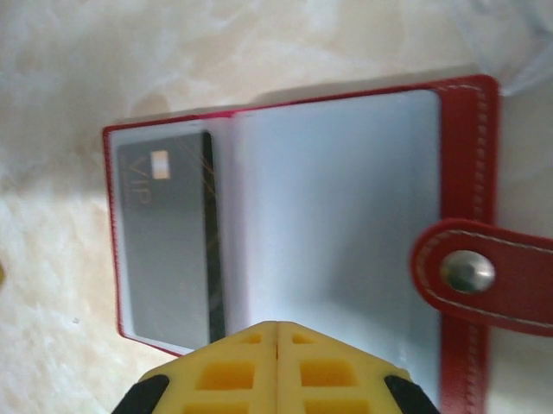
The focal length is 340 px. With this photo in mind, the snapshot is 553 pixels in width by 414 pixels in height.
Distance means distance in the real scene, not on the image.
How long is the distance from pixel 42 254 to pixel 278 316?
178 mm

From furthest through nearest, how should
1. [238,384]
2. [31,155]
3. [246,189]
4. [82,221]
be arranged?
1. [31,155]
2. [82,221]
3. [246,189]
4. [238,384]

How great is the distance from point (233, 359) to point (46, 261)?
0.653ft

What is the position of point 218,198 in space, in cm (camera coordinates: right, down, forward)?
(-2.1, -0.4, 12.5)

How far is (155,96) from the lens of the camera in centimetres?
15.0

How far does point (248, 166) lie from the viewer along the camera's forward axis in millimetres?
119

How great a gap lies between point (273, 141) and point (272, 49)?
3.4 cm

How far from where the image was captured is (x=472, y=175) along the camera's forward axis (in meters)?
0.09

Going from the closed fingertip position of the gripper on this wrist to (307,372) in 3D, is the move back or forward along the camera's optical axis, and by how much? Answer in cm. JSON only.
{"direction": "back", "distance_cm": 2.3}

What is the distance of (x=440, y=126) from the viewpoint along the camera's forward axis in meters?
0.09

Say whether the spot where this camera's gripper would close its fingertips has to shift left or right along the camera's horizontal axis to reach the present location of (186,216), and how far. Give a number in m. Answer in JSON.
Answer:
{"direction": "left", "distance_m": 0.036}

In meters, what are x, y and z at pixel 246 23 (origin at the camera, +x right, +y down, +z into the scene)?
(-0.011, -0.068, 0.123)

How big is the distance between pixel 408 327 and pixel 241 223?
64 mm

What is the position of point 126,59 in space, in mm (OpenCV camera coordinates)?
(-70, -71, 157)

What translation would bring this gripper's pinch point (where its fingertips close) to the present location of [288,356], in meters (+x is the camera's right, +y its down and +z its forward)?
(0.002, -0.005, -0.023)

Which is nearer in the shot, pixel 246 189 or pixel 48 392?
pixel 246 189

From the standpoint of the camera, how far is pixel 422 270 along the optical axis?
78 millimetres

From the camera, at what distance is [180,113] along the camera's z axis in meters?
0.14

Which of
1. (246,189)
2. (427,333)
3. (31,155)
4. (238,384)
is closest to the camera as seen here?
(238,384)

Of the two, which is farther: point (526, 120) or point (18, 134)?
point (18, 134)

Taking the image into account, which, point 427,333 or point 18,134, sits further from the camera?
point 18,134

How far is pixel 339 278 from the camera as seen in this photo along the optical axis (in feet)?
0.35

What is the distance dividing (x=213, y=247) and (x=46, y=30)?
6.59 inches

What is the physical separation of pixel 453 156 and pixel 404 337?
54 millimetres

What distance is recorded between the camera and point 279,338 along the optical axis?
0.08 metres

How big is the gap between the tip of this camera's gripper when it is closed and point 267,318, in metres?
0.03

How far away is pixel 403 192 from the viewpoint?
9.5 centimetres
